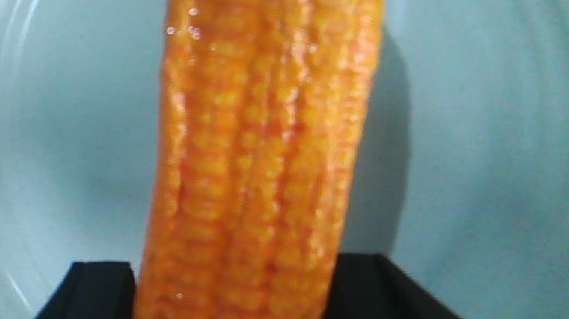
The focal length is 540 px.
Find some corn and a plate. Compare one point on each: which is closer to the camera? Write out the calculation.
Corn: pixel (262, 178), depth ≈ 9.6 cm
Plate: pixel (22, 122), depth ≈ 18.2 cm
Comparison: 9.6 < 18.2
Answer: corn
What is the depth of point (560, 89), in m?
0.13
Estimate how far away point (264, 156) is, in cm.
9.5
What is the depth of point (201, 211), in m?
0.10
